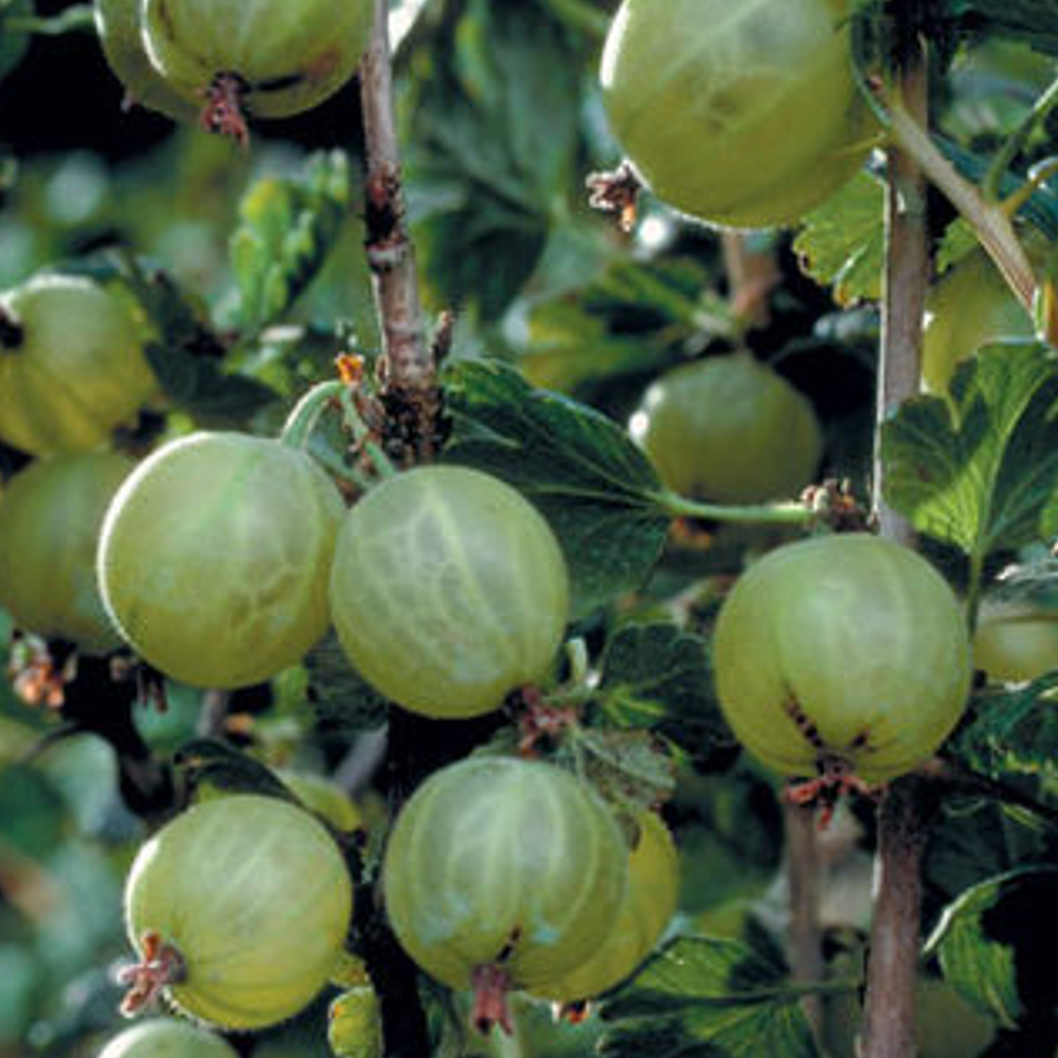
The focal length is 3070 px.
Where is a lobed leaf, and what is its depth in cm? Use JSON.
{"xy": [564, 473], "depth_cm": 25.4}
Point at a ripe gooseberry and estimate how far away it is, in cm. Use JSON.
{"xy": [734, 82], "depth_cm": 23.2}
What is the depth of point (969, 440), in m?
0.232
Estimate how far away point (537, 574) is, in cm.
22.9
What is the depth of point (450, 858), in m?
0.221
